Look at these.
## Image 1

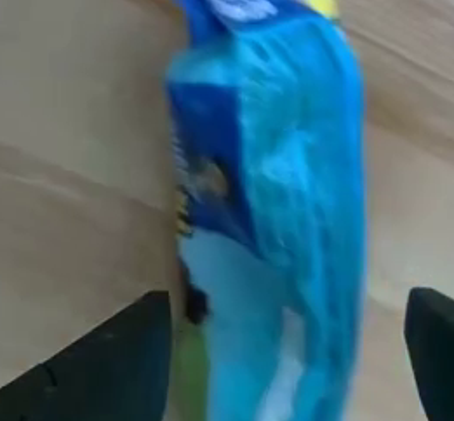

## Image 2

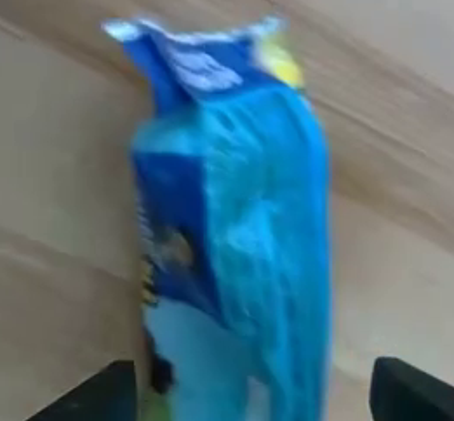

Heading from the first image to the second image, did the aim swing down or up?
up

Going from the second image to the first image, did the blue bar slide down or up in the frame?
up

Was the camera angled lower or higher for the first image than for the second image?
lower

